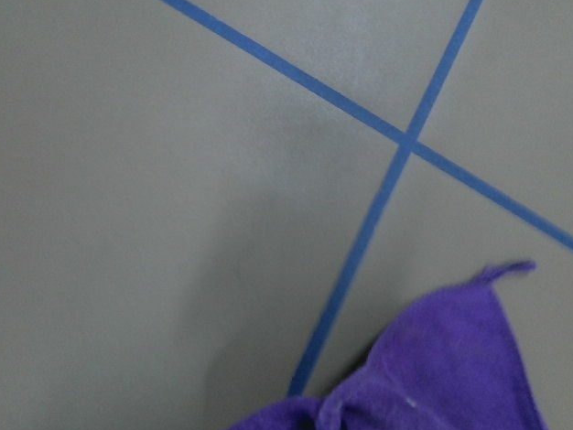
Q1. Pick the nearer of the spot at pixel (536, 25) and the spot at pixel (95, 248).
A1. the spot at pixel (95, 248)

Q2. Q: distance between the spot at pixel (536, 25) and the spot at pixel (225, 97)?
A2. about 268 mm

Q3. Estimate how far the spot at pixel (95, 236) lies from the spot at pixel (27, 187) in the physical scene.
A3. about 48 mm

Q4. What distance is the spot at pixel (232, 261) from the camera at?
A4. about 263 mm

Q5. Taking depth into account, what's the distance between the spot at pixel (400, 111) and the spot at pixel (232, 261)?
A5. about 162 mm

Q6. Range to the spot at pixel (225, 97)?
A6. about 280 mm

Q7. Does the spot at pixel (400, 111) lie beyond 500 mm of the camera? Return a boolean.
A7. false

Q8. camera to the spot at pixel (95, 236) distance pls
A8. about 249 mm

